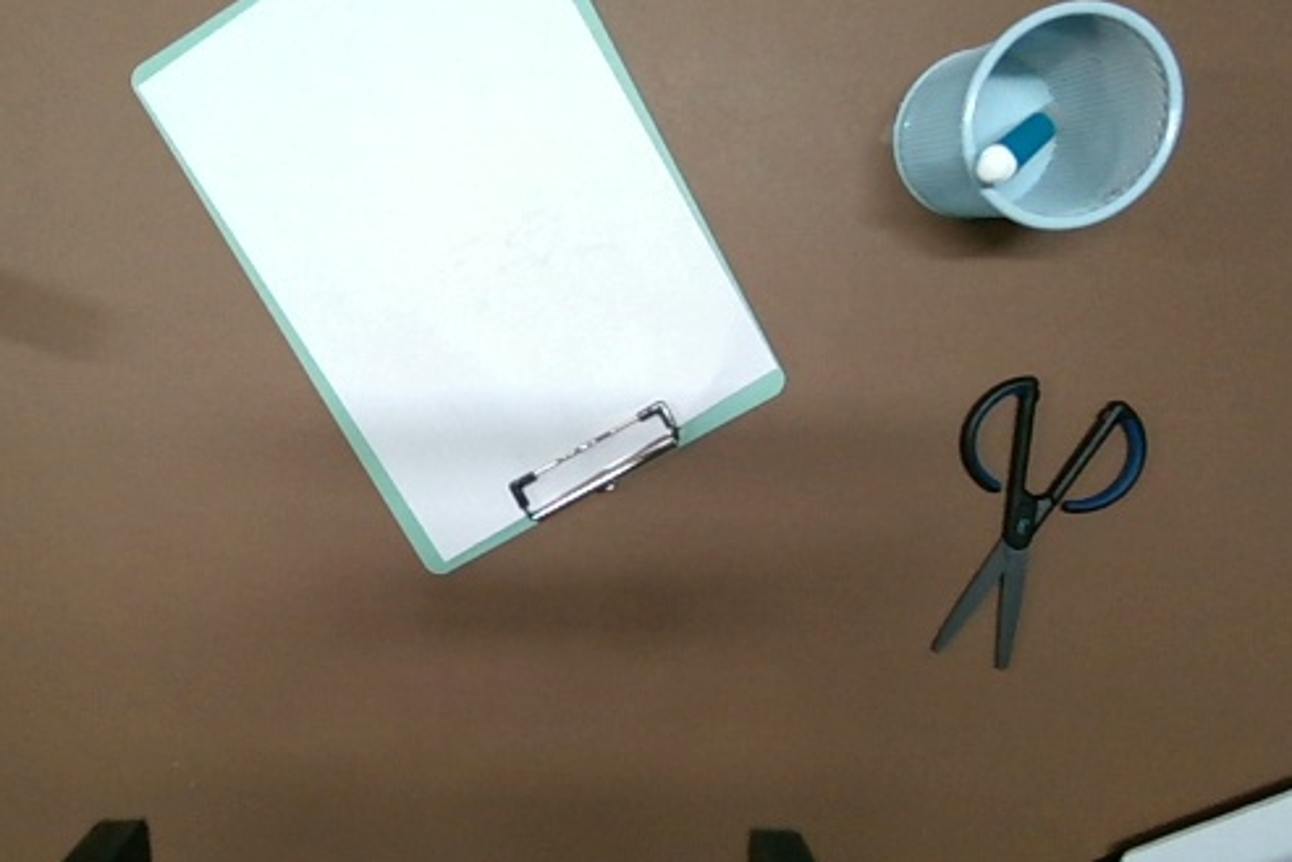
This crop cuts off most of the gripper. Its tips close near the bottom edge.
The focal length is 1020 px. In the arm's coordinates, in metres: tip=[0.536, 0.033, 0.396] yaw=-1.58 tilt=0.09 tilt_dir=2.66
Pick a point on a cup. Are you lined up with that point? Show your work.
Cup: pixel (934, 161)
Where the gripper would land: (529, 449)
Error right in the image: about 0.189 m
Error up in the image: about 0.143 m
Image right, in the arm's axes = (cos(yaw), sin(yaw)) = (cos(-1.58), sin(-1.58)) = (-0.009, -1.000)
Image up, in the arm's axes = (-sin(yaw), cos(yaw)) = (1.000, -0.009)
Move = error right * image right + error up * image up = 0.189 * (-0.009, -1.000) + 0.143 * (1.000, -0.009) = (0.141, -0.190) m
Goal = tip + move = (0.536, 0.033) + (0.141, -0.190) = (0.677, -0.157) m
Length of the move = sqrt(0.141^2 + (-0.190)^2) = 0.237 m
Lined up (within 0.02 m)? 0.237 >= 0.02, so no
